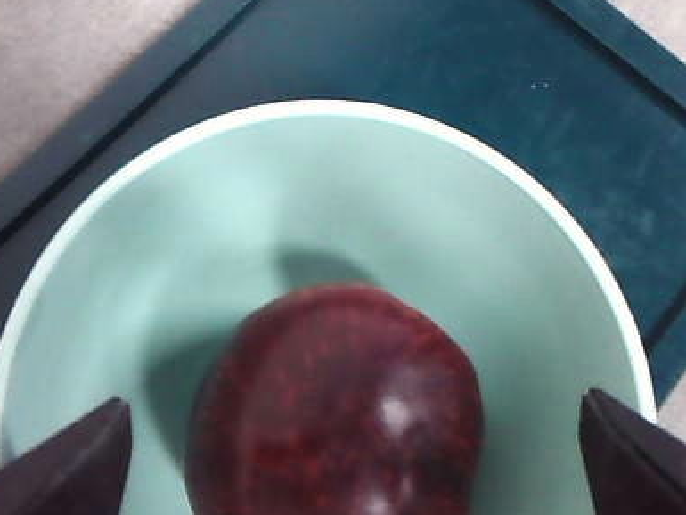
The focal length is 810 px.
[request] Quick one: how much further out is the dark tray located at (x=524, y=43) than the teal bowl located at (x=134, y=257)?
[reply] 5.3 cm behind.
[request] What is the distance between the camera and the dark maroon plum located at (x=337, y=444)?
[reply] Close to 15.2 cm.
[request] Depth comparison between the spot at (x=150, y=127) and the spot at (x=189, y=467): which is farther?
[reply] I'd go with the spot at (x=150, y=127).
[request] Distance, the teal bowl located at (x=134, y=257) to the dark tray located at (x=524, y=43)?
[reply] Around 13.1 cm.
